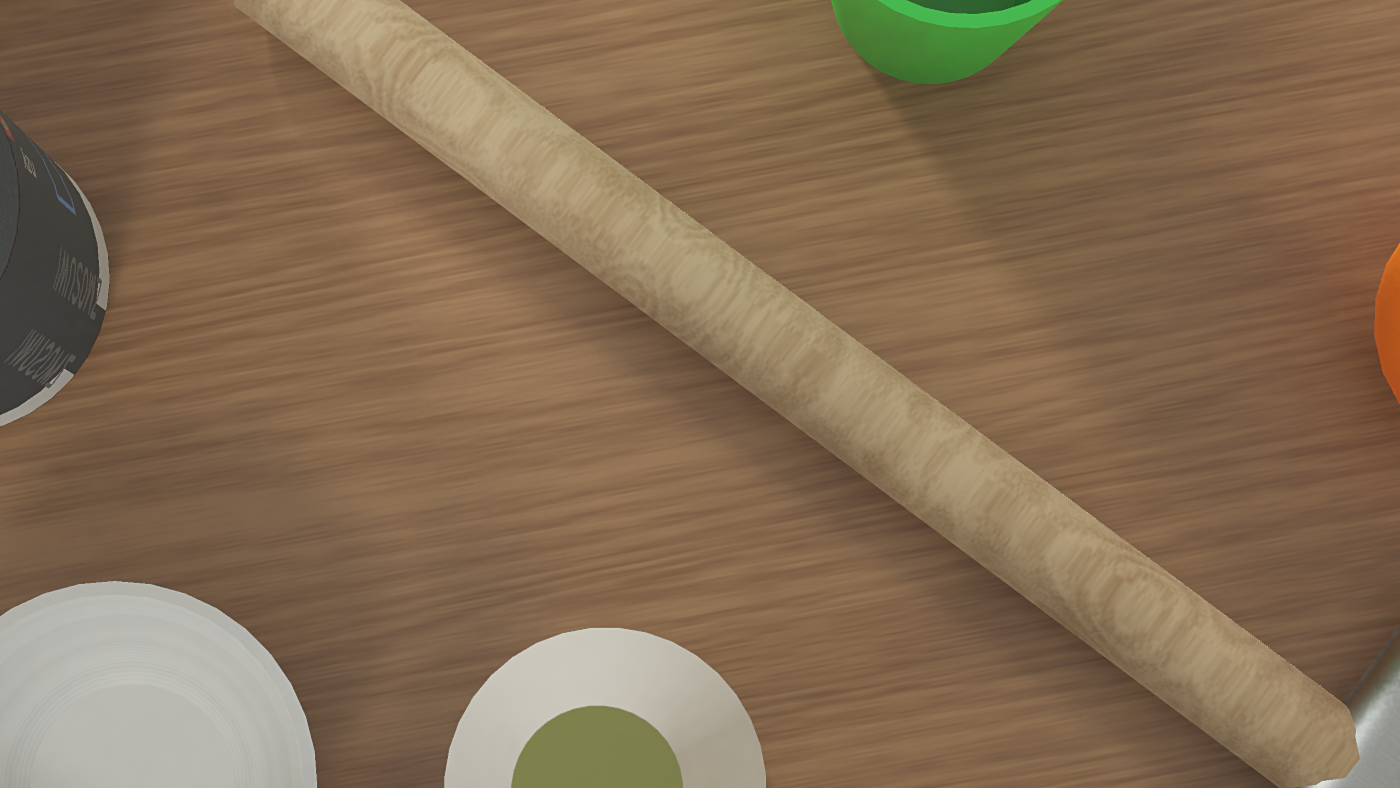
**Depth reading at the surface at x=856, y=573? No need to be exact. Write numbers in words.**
Seventy-three centimetres

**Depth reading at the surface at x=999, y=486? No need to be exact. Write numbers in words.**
Seventy-one centimetres

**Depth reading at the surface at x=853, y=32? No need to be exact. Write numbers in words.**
Seventy-two centimetres

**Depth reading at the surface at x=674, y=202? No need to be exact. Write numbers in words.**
Seventy-four centimetres

